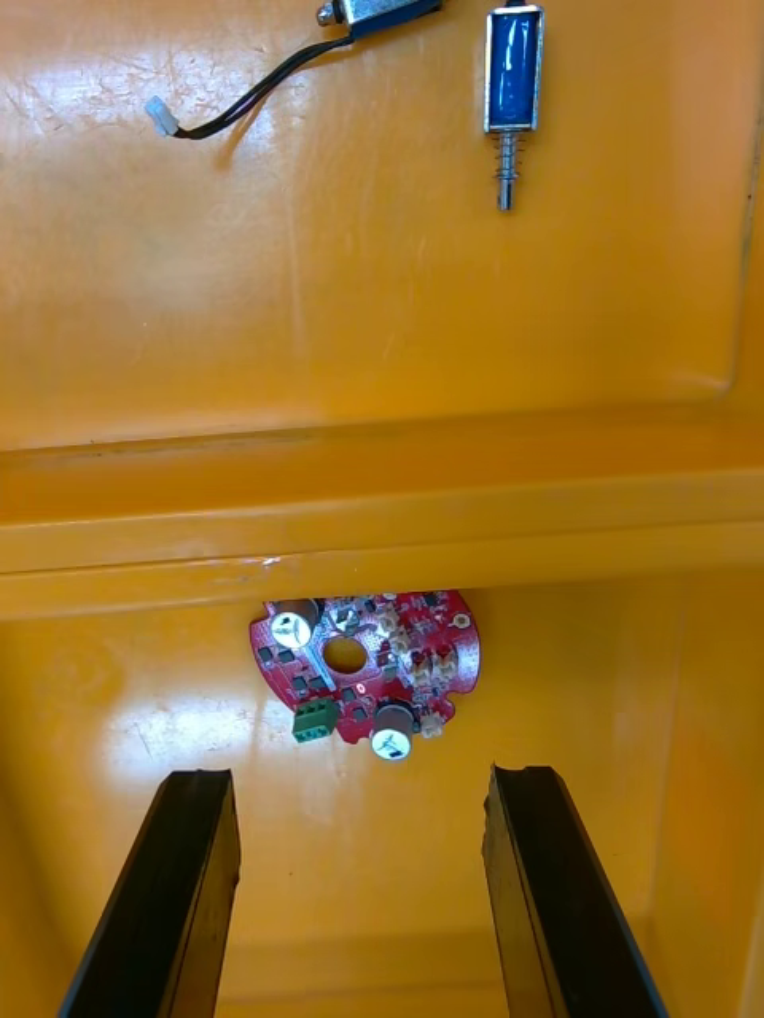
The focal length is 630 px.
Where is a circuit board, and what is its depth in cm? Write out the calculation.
Location: (414, 652)
Endpoints: (264, 677), (479, 660)
Apparent size = √((479 - 264)² + (677 - 660)²) = 216 px
True size ≈ 8.8 cm
Distance from the camera = focal length · true size / apparent size = 630 · 8.8 / 216 = 25.7 cm
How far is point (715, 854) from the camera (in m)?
0.248
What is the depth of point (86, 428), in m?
0.228
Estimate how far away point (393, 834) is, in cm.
29.2
